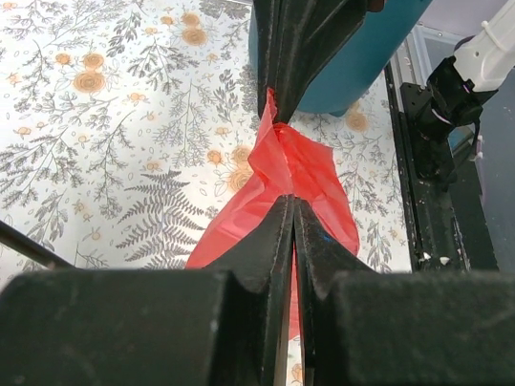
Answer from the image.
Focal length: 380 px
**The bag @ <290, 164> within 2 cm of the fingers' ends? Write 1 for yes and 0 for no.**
0

